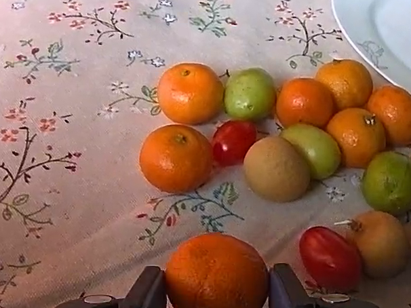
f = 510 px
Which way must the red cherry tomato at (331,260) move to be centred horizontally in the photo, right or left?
left

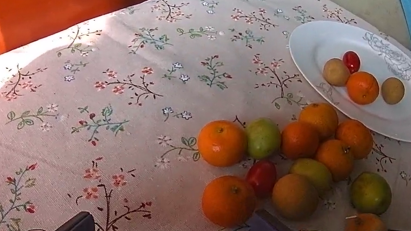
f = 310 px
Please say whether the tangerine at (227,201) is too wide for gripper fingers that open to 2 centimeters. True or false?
true

